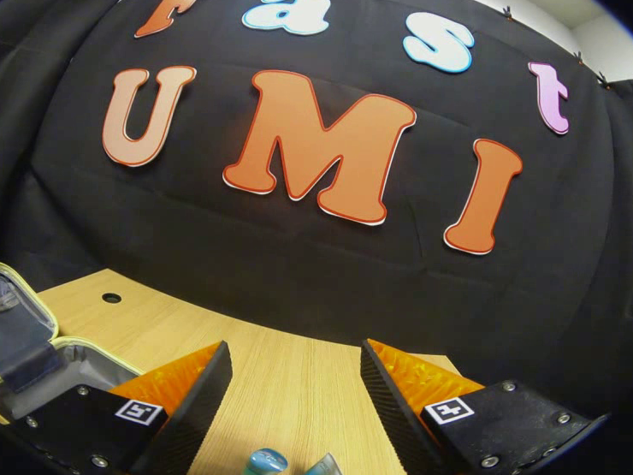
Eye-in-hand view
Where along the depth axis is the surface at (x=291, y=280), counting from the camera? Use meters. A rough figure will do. 0.64 m.
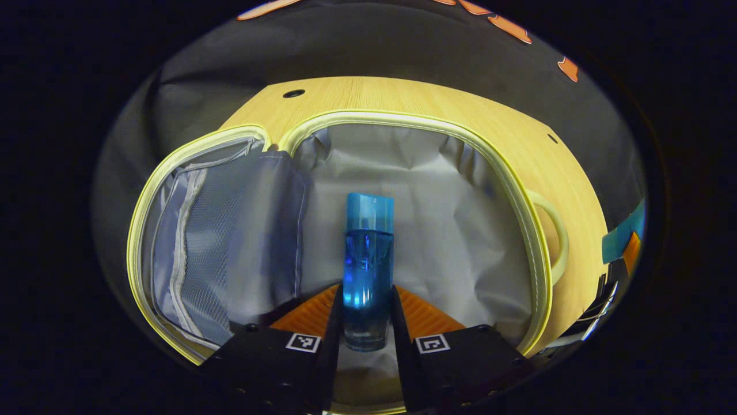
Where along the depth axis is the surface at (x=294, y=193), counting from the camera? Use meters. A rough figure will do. 0.16 m.
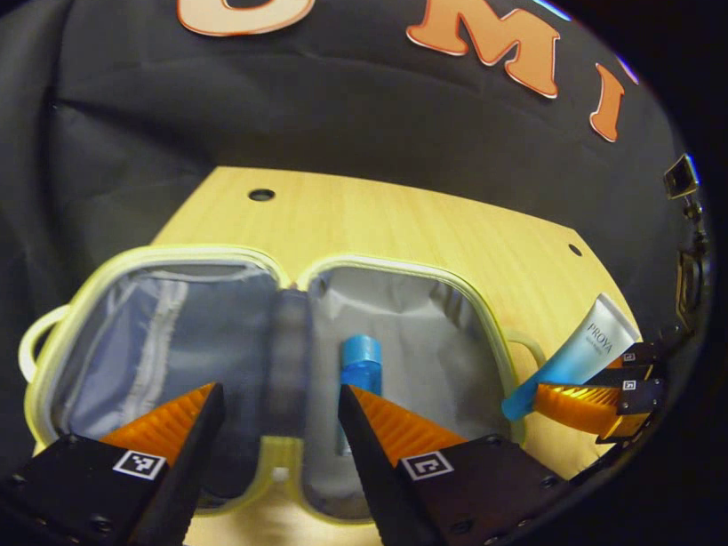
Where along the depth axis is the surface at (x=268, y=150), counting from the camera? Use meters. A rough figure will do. 0.59 m.
